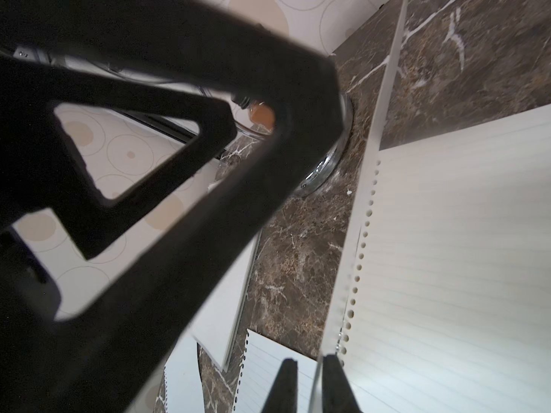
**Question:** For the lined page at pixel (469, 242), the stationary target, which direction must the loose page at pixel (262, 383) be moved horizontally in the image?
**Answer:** right

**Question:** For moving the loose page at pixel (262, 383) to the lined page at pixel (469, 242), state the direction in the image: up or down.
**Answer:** up

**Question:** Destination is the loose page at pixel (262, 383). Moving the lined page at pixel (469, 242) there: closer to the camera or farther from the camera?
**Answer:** farther

